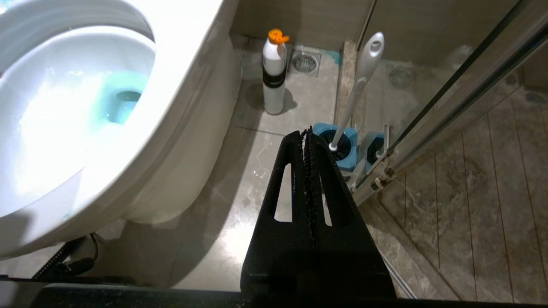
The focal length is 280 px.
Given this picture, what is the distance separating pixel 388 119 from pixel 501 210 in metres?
0.537

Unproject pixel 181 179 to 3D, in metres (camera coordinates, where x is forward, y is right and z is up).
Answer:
(0.630, -0.215, -0.058)

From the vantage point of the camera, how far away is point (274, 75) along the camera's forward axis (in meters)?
0.681

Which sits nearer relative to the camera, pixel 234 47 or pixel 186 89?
pixel 186 89

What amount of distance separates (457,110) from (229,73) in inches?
24.54

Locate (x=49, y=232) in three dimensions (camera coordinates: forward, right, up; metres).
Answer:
(0.291, -0.242, -0.084)

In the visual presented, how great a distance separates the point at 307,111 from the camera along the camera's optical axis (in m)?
0.846

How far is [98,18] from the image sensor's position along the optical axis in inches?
18.98

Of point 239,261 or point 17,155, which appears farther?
point 239,261

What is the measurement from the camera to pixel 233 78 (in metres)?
0.813

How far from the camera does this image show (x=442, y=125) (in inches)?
11.31

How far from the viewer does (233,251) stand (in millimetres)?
669

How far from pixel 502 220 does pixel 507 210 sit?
3.4cm

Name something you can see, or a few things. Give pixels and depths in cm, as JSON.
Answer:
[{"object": "white bottle", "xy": [274, 77], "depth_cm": 68.7}, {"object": "floor drain", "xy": [304, 63], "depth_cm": 92.6}]

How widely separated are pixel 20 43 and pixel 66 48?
0.061 metres

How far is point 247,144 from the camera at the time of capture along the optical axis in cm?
79.4

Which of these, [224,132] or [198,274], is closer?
[198,274]

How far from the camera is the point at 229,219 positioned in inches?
27.66
